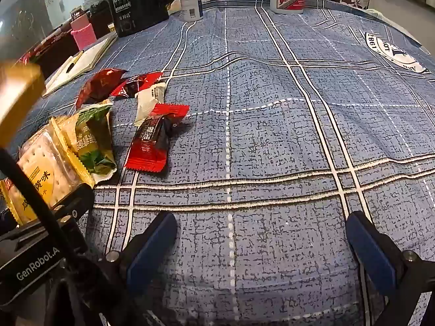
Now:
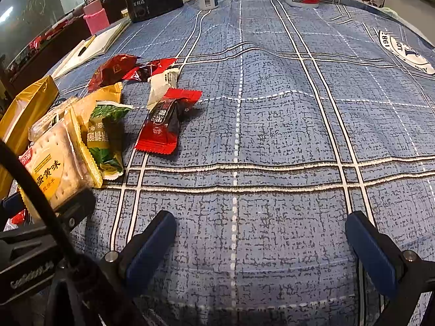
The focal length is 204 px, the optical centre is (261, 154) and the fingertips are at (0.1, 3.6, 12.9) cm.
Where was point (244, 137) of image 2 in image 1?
[235, 151]
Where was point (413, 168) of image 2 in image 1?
[408, 170]
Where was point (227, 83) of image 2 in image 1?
[214, 96]
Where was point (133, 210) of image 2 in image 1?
[127, 229]
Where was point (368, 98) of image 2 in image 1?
[358, 102]
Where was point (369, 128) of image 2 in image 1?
[363, 129]
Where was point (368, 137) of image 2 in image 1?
[364, 138]
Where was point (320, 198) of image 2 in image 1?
[317, 207]
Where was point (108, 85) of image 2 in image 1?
[96, 101]
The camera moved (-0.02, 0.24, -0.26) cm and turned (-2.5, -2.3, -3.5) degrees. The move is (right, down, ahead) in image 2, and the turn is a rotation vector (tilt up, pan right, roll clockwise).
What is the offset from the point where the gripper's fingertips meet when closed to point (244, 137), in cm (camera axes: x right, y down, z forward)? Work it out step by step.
Match in image 1: (235, 151)
Lens distortion: small
Without the rotation = (235, 151) rotated by (2.5, 2.3, 3.5) degrees = (244, 141)
Parallax in y = 141 - 137 = 4 px, too small to triangulate
Depth by eye ≈ 14.4 cm
Right of the camera = (x - centre x) * depth / focal length = (244 - 261) * 14.4 / 204 = -1.2 cm
Down from the camera = (y - centre y) * depth / focal length = (137 - 154) * 14.4 / 204 = -1.2 cm
Offset = (right, down, depth) - fingertips = (-1.2, -1.2, 14.4) - (0.1, 3.6, 12.9) = (-1.3, -4.8, 1.5) cm
Between the fingers? no
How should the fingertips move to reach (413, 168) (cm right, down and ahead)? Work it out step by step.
Match in image 1: (408, 170)
Lens distortion: too large to triangulate
Depth by eye ≈ 12.9 cm
Right of the camera ≈ 12.1 cm
Down from the camera ≈ 1.2 cm
Offset = (right, down, depth) - fingertips = (12.1, 1.2, 12.9) - (0.1, 3.6, 12.9) = (12.0, -2.4, 0.0) cm
Between the fingers? no
